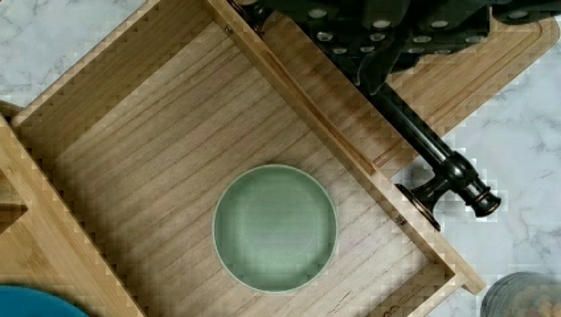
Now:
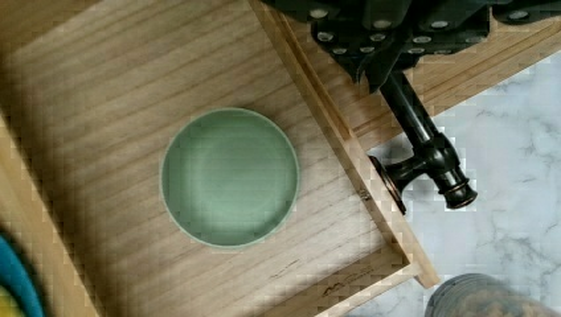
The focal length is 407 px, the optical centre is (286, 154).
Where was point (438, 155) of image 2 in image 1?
[457, 171]
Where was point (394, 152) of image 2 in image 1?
[416, 174]
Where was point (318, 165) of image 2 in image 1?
[349, 200]
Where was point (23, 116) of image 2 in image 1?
[79, 209]
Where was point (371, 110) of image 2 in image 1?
[384, 141]
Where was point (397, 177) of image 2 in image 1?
[425, 198]
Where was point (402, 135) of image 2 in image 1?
[420, 158]
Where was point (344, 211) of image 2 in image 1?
[383, 238]
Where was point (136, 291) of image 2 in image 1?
out of view
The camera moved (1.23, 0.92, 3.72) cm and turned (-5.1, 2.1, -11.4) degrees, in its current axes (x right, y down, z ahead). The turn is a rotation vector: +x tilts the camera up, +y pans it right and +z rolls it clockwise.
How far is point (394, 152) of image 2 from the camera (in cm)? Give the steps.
Same point in image 1: (416, 174)
Lens distortion: small
With the camera's turn undone = (416, 174) rotated by (5.1, -2.1, 11.4) degrees = (397, 161)
Parallax in y = 161 - 152 = 9 px, too small to triangulate
Depth ~ 39.9 cm
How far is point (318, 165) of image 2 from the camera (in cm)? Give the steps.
Same point in image 1: (349, 200)
Lens distortion: small
With the camera's turn undone = (349, 200) rotated by (5.1, -2.1, 11.4) degrees = (327, 174)
Parallax in x = 327 - 318 = 9 px, too small to triangulate
Depth ~ 37.6 cm
